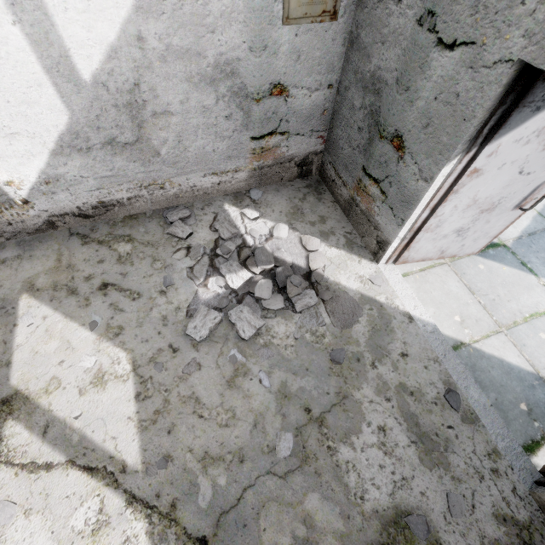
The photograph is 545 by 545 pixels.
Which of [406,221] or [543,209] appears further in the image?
[543,209]

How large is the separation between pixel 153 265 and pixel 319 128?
2.79 metres

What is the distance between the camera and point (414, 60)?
2217mm

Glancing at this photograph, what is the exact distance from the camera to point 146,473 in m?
2.24

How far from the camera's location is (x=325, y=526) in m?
2.13

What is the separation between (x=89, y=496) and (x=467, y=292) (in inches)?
172

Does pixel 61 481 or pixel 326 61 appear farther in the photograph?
pixel 326 61

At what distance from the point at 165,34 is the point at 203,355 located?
2928 millimetres

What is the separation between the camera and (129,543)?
203 centimetres

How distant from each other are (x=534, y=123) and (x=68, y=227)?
15.9 feet

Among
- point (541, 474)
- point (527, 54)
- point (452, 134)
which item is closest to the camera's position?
point (527, 54)

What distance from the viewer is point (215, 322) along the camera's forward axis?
2.88m

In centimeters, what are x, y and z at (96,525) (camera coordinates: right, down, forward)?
(-134, 193, 207)

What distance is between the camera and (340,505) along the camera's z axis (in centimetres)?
220

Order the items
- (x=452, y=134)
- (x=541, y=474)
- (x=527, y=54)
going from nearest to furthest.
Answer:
1. (x=527, y=54)
2. (x=452, y=134)
3. (x=541, y=474)

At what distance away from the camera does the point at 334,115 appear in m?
3.47

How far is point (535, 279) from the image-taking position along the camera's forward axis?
3562 millimetres

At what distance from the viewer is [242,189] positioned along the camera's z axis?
4035mm

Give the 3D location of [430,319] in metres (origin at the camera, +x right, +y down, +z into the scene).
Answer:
(1.79, 0.54, 3.09)

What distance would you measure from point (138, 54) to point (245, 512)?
393cm

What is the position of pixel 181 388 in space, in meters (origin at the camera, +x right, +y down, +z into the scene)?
(-0.87, 1.11, 2.60)

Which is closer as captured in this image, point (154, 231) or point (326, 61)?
point (326, 61)

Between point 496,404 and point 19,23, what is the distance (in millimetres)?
5243
